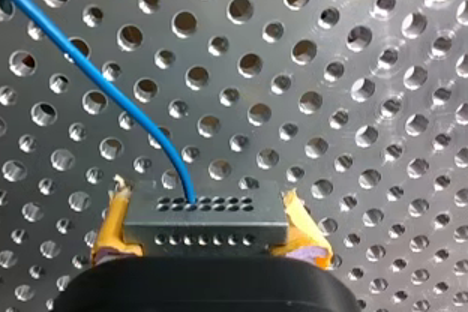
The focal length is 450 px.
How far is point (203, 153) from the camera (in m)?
0.182
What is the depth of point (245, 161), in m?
0.185
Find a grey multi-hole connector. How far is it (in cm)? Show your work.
Pixel: (234, 224)
Edge pixels: (126, 218), (285, 218)
Size in the image = 285 - 126 = 159 px
Physical size ~ 4.0 cm
Distance from the camera = focal length * physical size / size in the image = 450 * 4.0 / 159 = 11.3 cm
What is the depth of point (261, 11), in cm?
16.0
